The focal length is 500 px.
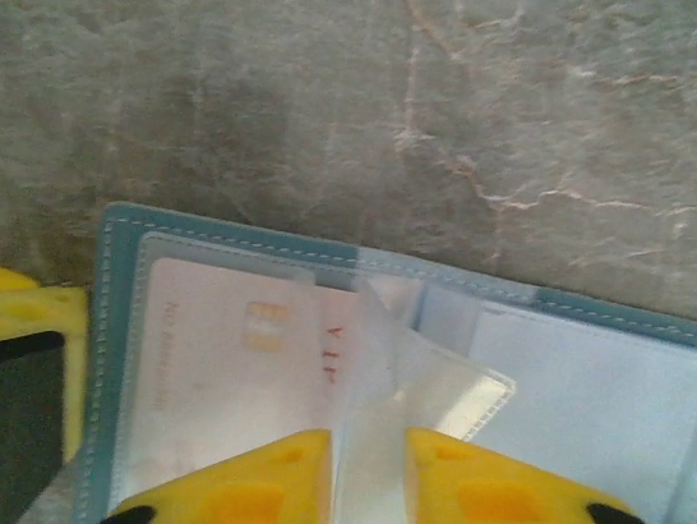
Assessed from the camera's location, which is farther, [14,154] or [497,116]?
[14,154]

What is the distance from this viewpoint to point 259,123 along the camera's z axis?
120 mm

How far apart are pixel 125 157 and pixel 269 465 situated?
0.089 metres

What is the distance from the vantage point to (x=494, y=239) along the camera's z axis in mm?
114

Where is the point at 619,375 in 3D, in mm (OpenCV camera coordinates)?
(63, 26, 112)

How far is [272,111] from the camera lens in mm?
119

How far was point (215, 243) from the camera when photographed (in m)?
0.126

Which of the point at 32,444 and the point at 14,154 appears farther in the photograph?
the point at 14,154

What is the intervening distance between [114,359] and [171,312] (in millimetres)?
23

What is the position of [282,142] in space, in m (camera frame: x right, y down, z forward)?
(-0.016, -0.028, 0.120)

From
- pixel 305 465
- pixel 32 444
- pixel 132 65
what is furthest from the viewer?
pixel 132 65

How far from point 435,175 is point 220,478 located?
0.077 m

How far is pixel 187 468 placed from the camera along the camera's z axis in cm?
13.5

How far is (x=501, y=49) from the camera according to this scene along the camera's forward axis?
107mm

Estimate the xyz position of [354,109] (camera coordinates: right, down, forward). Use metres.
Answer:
(0.001, -0.035, 0.115)

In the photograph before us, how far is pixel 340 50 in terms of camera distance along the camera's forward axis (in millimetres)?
114

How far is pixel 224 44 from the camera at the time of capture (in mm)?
118

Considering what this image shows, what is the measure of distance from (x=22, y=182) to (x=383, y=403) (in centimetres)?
11.0

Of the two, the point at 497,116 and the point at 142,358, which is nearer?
the point at 497,116

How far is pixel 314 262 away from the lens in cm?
12.2

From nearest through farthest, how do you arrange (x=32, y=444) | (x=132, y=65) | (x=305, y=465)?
(x=305, y=465)
(x=32, y=444)
(x=132, y=65)

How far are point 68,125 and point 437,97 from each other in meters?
0.093
